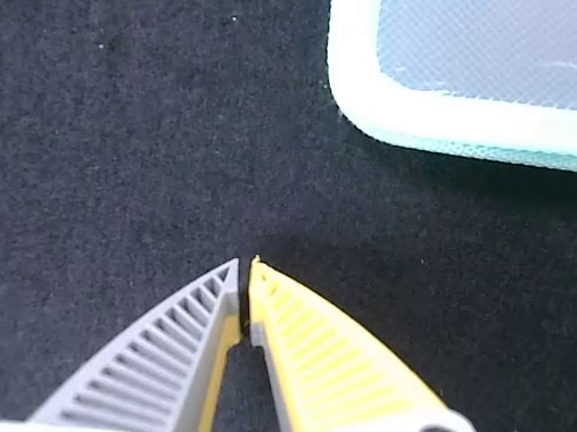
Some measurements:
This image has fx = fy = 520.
Report the point-to-point distance between the spot at (29, 237) and the spot at (512, 193). I need it in cm. Answer in a sentence.
=> It comes to 13.1 cm.
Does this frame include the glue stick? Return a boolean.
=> False
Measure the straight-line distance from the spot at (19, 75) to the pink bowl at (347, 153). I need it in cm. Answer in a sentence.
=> I can't tell, because I don't see any pink bowl.
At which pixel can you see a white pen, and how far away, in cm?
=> I can't answer that: there isn't a white pen in the photo.
What's the camera's distance to the spot at (511, 302), in cm? Tell me briefly.
=> Around 14.0 cm.
depth from camera for the pouch at (511, 24)
I need it in cm. Tell me briefly.
=> Maybe 14.0 cm.
